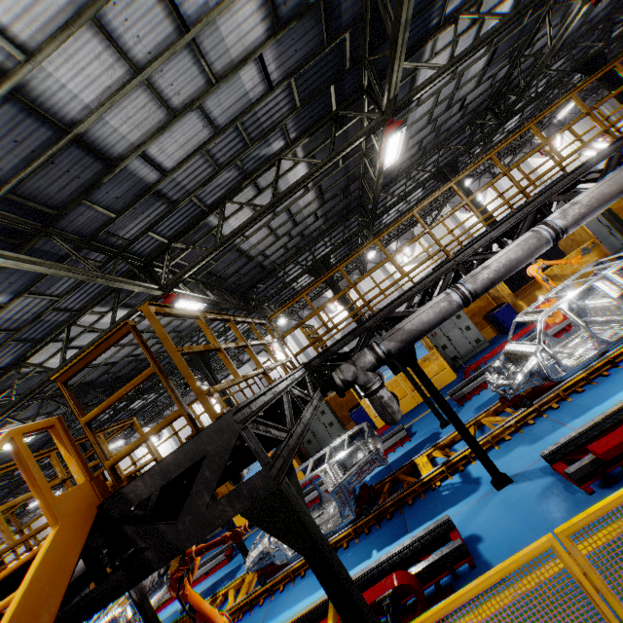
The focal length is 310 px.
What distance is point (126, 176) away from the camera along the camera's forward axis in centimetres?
614

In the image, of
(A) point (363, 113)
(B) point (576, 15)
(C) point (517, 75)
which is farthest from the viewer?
(C) point (517, 75)

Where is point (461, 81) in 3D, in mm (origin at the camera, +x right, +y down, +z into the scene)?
(5473, -8378, 11336)

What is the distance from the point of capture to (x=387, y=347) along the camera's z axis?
20.0ft

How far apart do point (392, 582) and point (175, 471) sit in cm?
423

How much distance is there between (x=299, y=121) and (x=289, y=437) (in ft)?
24.8

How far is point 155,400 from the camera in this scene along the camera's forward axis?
24.6 meters

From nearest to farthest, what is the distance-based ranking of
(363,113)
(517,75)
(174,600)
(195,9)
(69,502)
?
(69,502), (195,9), (363,113), (174,600), (517,75)

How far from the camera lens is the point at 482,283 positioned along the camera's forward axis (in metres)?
5.93

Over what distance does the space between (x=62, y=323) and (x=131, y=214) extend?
438 centimetres

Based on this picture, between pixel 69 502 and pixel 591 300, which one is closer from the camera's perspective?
pixel 69 502

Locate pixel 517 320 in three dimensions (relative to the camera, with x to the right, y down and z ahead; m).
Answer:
(5.66, 0.25, 8.57)

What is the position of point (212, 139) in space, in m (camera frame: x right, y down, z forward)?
(-2.08, -3.62, 6.57)

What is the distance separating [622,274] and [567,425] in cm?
502

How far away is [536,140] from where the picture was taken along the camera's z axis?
29172mm

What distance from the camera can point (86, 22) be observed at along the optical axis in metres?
3.86

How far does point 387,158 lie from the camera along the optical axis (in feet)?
30.3

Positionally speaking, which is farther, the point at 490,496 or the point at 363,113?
the point at 363,113

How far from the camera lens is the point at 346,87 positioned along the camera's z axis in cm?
783

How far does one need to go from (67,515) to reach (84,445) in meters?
18.2

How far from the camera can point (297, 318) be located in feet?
94.2

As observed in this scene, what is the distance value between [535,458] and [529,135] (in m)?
24.5

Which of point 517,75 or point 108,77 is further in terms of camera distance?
point 517,75
